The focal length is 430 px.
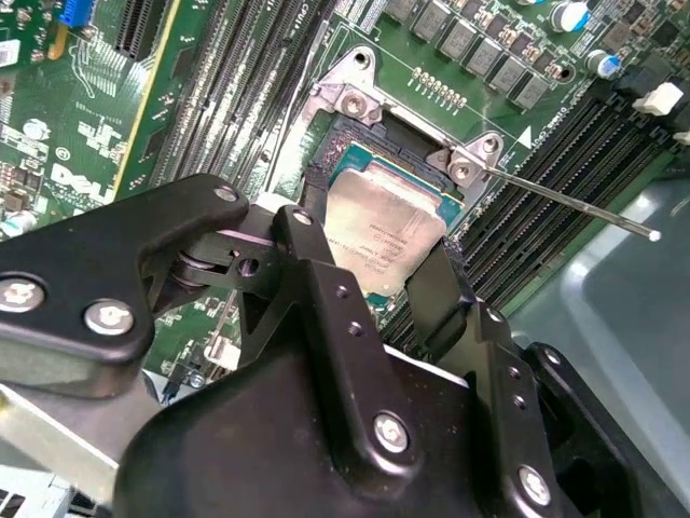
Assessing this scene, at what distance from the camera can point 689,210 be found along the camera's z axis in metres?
0.15

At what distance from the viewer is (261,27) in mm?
137

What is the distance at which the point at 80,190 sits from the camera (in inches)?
6.81

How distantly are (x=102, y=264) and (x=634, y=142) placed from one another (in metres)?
0.17

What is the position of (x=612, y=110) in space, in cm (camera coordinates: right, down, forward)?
(9.3, -5.1, 14.6)

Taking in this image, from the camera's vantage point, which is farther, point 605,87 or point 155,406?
point 605,87

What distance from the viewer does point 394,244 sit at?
15.0 centimetres

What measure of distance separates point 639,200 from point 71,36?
0.22 metres

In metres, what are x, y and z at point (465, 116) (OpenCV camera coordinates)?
(0.043, -0.050, 0.152)

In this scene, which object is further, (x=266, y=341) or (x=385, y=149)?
(x=385, y=149)

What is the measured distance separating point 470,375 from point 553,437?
2.5 centimetres

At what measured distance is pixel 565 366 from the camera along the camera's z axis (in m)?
0.11

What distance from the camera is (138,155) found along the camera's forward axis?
0.452 feet

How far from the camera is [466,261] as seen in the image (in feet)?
0.60

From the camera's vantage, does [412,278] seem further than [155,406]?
Yes

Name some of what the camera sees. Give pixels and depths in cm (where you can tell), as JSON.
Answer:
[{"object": "thin retention lever", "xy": [571, 202], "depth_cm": 11.5}, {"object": "socket", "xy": [372, 140]}, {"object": "cpu", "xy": [382, 227], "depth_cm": 14.5}]

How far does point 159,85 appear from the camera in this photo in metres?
0.12

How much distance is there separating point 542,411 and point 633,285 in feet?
0.27
